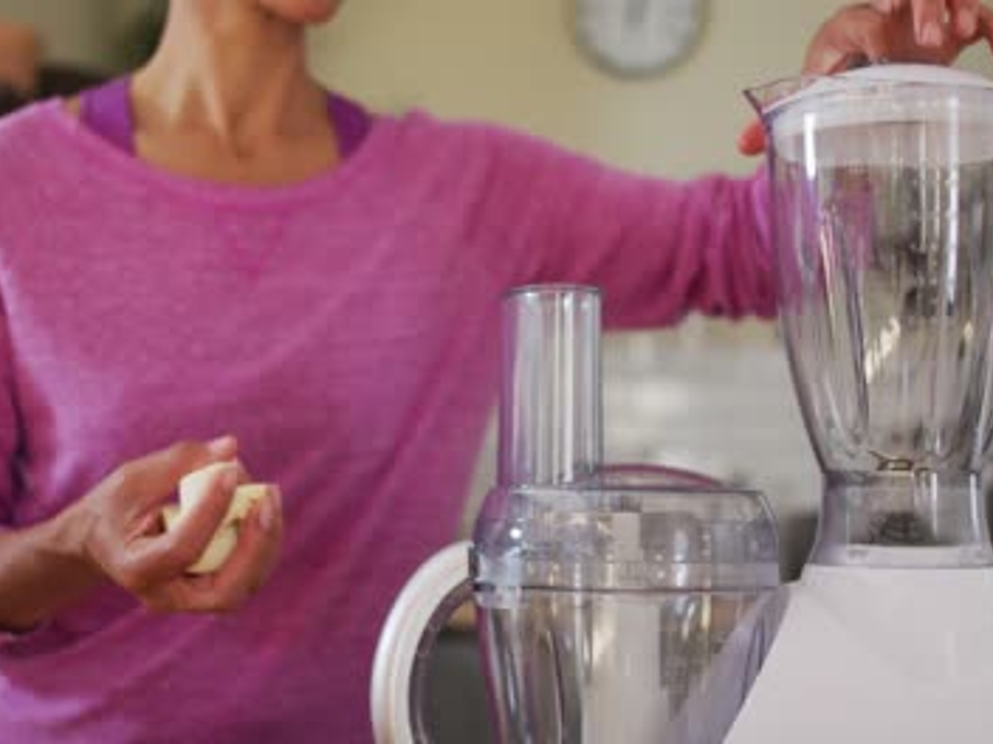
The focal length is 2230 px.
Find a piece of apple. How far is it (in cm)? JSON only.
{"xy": [227, 525], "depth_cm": 120.6}
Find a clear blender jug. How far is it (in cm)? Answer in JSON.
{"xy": [921, 297], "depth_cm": 118.0}
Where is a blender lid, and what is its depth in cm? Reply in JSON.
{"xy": [627, 536], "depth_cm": 113.8}
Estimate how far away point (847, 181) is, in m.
1.179
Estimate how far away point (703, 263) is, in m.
1.548
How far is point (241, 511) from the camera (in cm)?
120.8
